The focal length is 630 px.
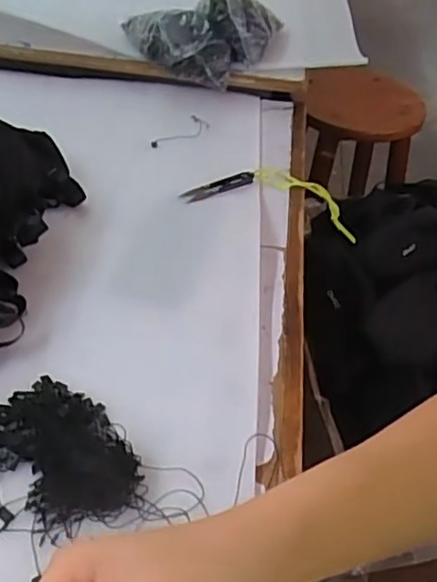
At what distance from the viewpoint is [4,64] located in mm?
885

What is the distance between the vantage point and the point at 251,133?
86.2 centimetres

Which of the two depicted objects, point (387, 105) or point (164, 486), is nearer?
point (164, 486)

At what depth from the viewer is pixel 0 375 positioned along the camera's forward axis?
0.510m

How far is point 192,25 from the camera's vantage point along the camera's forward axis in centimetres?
83.9

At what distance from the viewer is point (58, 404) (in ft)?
1.592

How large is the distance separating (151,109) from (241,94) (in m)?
0.133

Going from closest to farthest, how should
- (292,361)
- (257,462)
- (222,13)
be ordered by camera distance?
1. (257,462)
2. (292,361)
3. (222,13)

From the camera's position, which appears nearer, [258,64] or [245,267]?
[245,267]

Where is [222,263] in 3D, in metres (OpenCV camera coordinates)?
(0.004, -0.027, 0.626)

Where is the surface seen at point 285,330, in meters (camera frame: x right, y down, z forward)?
(0.061, 0.036, 0.582)

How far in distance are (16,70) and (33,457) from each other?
63.0cm

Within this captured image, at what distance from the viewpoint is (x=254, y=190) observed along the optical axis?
2.379ft

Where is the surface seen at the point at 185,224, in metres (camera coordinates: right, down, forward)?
(-0.035, -0.070, 0.665)

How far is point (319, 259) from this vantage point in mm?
807

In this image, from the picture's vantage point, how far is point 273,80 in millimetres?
887

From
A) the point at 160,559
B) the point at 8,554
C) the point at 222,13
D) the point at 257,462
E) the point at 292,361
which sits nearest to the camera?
the point at 160,559

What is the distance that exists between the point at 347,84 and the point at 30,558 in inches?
44.61

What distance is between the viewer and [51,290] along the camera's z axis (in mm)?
574

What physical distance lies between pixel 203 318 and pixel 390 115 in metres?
0.877

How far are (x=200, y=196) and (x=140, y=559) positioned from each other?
0.503 metres

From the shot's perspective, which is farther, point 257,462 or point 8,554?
point 257,462

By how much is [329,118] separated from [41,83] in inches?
23.00
